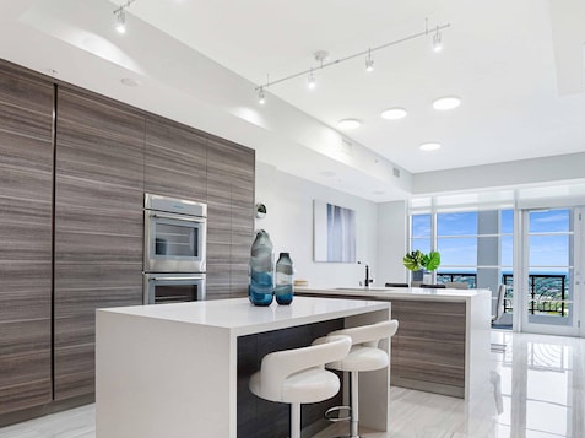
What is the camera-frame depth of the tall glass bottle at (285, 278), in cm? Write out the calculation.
Opposite edges: (284, 252), (284, 305)
Real span parallel to the image plane ~ 30.1 cm
Apparent span = 305 - 252 = 53 px
Focal length ~ 420 px
Depth = focal length * real span / apparent span = 420 * 30.1 / 53 = 238.5 cm
